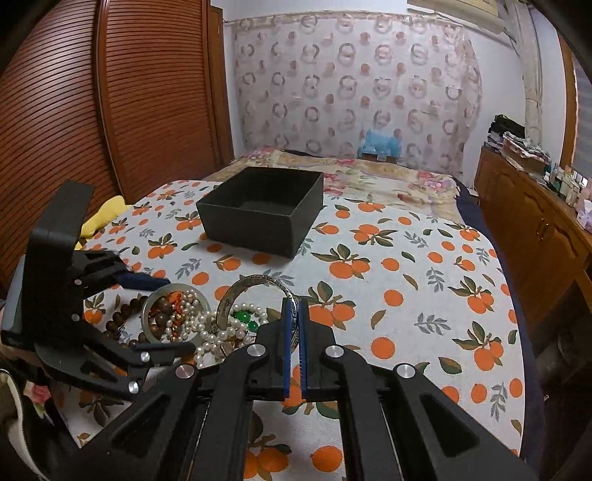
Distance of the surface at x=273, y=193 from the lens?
Roughly 34.7 cm from the viewpoint.
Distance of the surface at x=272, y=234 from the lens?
Roughly 24.6 cm from the viewpoint.
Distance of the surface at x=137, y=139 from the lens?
Roughly 74.7 cm from the viewpoint.
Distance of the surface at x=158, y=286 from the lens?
Roughly 19.8 cm from the viewpoint.
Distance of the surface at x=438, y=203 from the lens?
Roughly 94.2 cm from the viewpoint.
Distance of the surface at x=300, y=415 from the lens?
Roughly 13.1 cm from the viewpoint.
